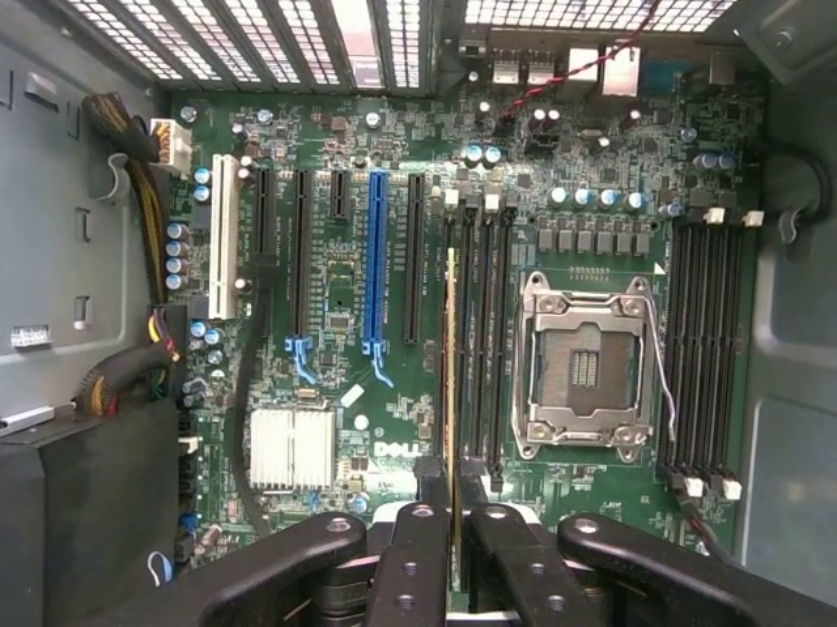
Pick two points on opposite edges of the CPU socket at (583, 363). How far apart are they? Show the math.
Actual size ≈ 8.2 cm
Endpoints: (581, 444), (586, 292)
Size in pixels = √((586 - 581)² + (444 - 292)²) = 152 px
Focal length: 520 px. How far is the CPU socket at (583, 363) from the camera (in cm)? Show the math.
Distance = focal length × actual size / size in pixels = 520 × 8.2 / 152 = 28.1 cm
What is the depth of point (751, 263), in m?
0.278
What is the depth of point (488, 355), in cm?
28.0
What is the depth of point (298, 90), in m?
0.273
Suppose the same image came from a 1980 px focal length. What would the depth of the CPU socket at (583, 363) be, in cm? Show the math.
Distance = focal length × actual size / size in pixels = 1980 × 8.2 / 152 = 106.8 cm
